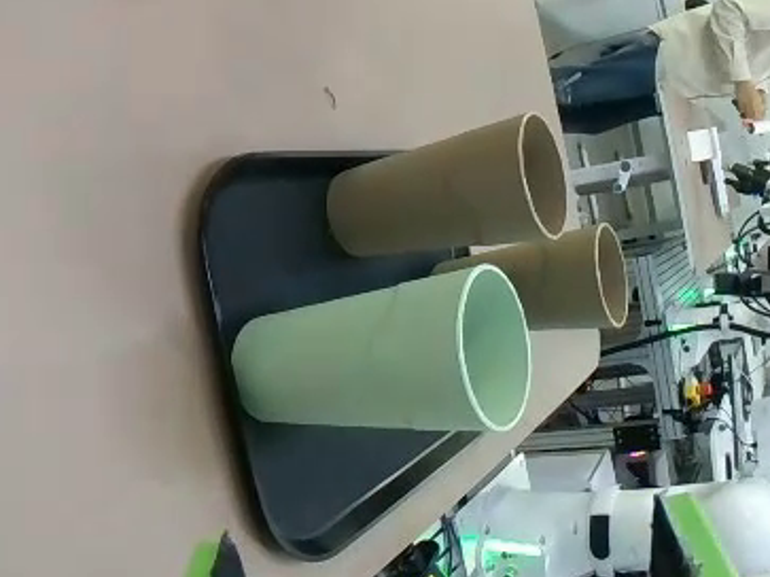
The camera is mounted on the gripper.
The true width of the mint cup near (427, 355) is 7 centimetres.
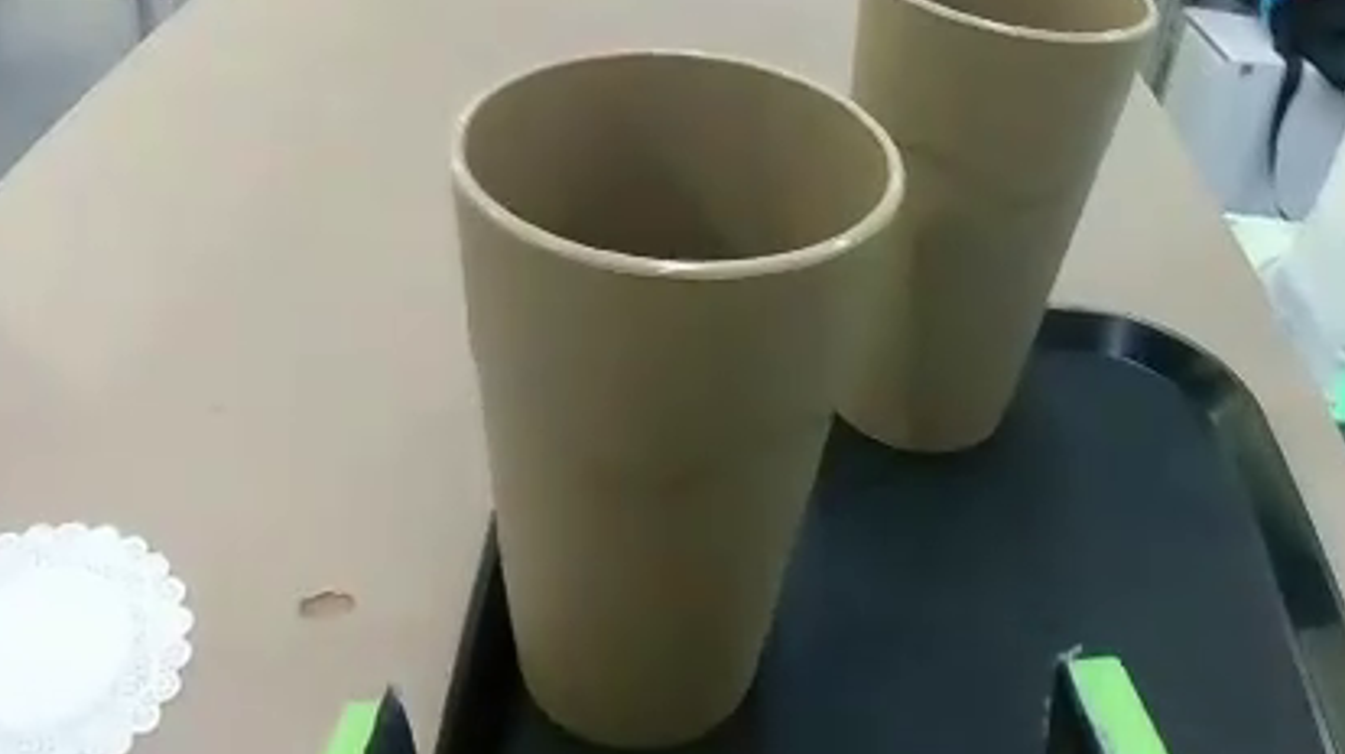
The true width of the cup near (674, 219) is 7 centimetres.
